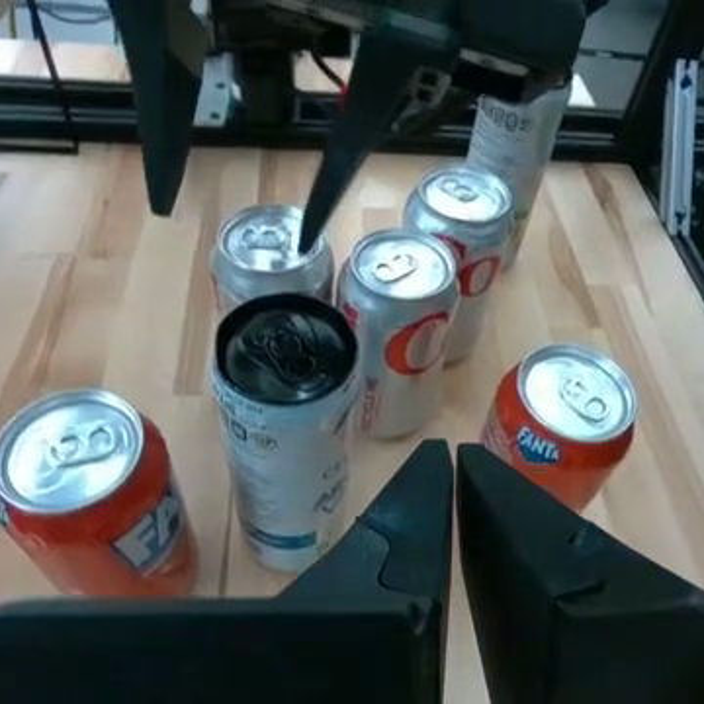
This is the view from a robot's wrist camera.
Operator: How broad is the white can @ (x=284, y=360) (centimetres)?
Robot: 4.8 cm.
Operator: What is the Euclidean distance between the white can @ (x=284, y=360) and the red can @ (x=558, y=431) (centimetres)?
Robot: 12.0 cm.
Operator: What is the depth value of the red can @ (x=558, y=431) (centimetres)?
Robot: 27.0 cm.
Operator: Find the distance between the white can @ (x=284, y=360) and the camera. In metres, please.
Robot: 0.234 m.
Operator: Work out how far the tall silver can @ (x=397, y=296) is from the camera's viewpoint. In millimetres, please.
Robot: 309 mm.
